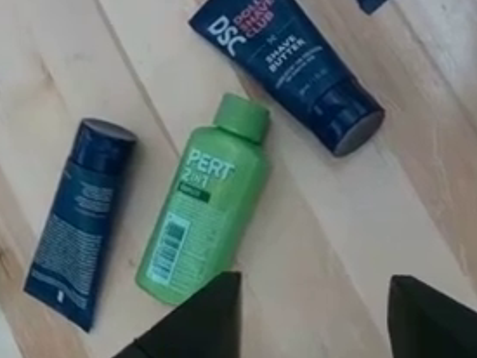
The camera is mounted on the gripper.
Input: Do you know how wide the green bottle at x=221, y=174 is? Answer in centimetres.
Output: 3.7 cm.
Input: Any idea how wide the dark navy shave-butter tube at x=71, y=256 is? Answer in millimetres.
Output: 33 mm.
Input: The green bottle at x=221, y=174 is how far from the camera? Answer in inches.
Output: 9.7 in.
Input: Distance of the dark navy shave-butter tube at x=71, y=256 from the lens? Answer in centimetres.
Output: 28.0 cm.
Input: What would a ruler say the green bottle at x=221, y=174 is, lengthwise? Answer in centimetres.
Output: 9.6 cm.
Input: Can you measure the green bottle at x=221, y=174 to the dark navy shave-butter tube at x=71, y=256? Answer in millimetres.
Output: 92 mm.
